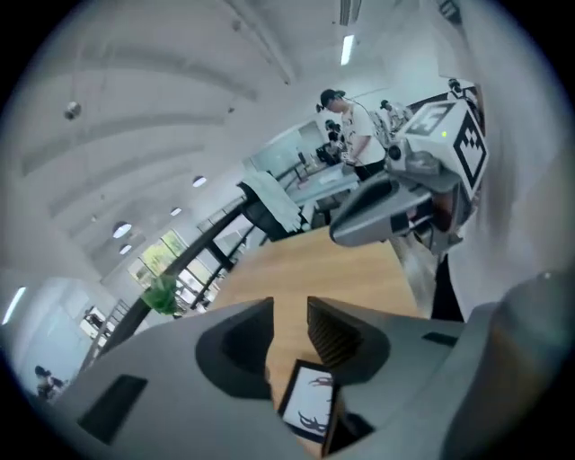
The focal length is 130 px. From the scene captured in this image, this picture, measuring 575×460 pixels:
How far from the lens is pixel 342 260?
420mm

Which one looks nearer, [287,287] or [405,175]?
[405,175]

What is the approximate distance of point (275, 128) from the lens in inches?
145.59

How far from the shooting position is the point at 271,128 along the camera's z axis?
12.174 feet

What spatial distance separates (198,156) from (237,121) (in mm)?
2108

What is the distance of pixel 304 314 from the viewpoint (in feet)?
1.099

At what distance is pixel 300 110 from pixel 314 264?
4546 millimetres

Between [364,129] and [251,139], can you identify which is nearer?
[364,129]

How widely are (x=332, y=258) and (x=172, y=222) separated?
23.920ft

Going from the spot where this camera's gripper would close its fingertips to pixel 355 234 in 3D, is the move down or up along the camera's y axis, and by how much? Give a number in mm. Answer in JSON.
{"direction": "up", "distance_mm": 50}

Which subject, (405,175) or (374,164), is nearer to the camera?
(405,175)

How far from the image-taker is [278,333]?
1.039 ft

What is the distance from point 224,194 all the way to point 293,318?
5.957 meters

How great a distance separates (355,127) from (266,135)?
3888 millimetres

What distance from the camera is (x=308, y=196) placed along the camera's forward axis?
1294 millimetres

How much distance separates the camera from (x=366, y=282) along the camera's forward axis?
0.315m

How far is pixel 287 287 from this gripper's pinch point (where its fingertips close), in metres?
0.371

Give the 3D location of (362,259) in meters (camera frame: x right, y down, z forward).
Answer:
(0.229, 0.088, 0.380)

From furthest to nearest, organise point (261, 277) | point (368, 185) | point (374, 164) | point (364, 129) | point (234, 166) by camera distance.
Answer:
point (234, 166) > point (374, 164) > point (364, 129) > point (261, 277) > point (368, 185)

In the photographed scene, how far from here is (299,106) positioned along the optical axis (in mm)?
3102

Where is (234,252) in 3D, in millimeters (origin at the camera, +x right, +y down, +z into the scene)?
(-391, 162, 938)

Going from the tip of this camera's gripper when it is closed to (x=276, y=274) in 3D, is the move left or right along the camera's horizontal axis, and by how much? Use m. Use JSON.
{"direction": "left", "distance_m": 0.056}

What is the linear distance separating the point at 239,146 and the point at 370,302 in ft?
17.948

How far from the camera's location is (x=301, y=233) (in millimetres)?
1083

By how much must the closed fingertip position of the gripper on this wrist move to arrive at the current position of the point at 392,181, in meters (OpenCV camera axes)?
(0.109, -0.109, 0.015)

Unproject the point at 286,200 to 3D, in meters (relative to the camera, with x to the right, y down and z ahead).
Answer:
(-0.014, -0.239, 1.063)

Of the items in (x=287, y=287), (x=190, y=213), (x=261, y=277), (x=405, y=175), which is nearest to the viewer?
(x=405, y=175)
